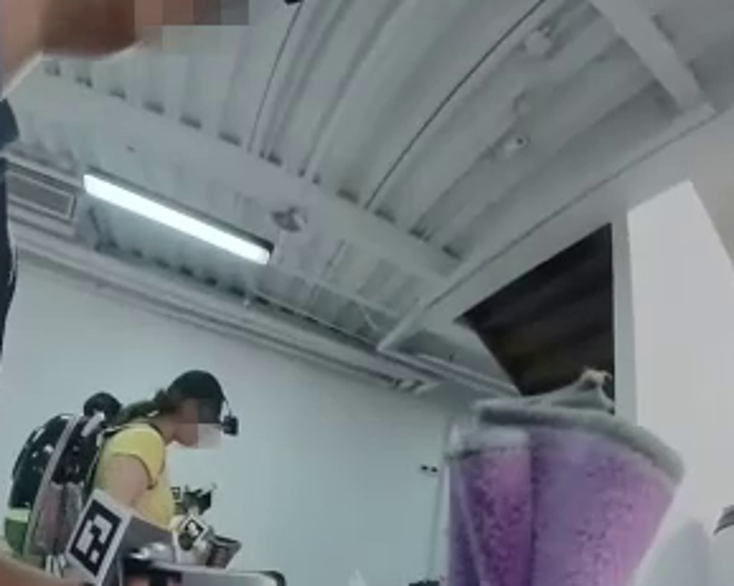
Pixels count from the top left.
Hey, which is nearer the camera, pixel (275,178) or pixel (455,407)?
In the depth comparison of pixel (275,178) and pixel (455,407), the closer one is pixel (275,178).
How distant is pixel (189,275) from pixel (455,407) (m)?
A straight line from pixel (455,407) to pixel (189,275) would be 2.80 m long.
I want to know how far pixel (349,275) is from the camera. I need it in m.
Measured from the camera, pixel (349,275) is 2.95 m away.
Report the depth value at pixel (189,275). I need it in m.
Pixel (189,275) lies at roughly 3.58 m from the camera.
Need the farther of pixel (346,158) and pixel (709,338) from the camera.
Of pixel (346,158) and pixel (709,338), the one sitting further away is pixel (346,158).
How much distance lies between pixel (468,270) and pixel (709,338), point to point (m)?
The real-world distance between pixel (468,270) and pixel (709,338) is approximately 1.37 m.
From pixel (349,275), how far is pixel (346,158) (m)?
Between pixel (349,275) and pixel (346,158), the distance is 0.99 m.
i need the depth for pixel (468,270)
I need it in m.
Looking through the camera, pixel (468,270) is about 2.16 m away.
